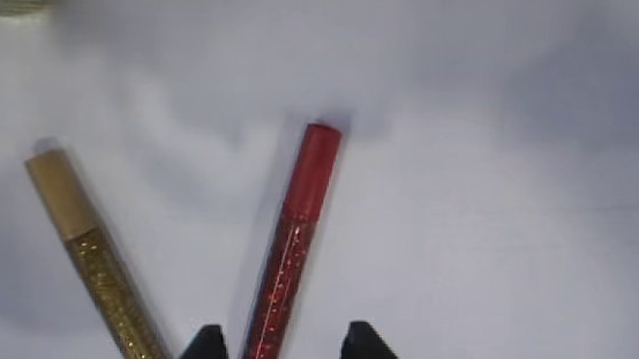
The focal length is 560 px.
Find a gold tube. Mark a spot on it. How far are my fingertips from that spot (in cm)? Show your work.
Where the fingertips would meet: at (279, 339), depth ≈ 12.1 cm
Gold tube: at (99, 268), depth ≈ 21.6 cm
Ahead = object depth − fingertip depth = 21.6 − 12.1 = 9.5 cm
Right of the fingertips ≈ -6.9 cm
Down from the fingertips ≈ -0.7 cm
Distance = √(ahead² + right² + down²) = √(9.5² + (-6.9)² + (-0.7)²) = 11.8 cm
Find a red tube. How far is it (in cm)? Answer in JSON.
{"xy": [286, 273], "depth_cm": 20.4}
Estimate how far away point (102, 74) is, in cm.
20.7
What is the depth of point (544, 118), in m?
0.19
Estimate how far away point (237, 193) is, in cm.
21.1
